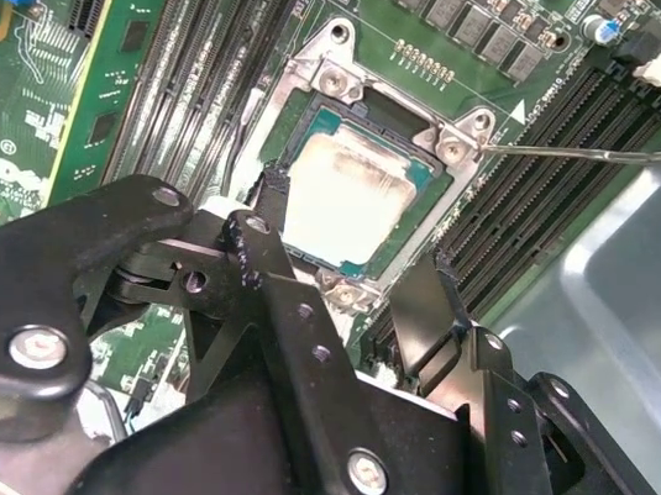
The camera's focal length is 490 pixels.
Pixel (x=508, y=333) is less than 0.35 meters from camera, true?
yep
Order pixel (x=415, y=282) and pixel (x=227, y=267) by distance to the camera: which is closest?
pixel (x=227, y=267)
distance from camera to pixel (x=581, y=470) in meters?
approximately 0.097 meters
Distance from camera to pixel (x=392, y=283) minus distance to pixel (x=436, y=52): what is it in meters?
approximately 0.045 meters
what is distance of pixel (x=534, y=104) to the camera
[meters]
approximately 0.166 meters
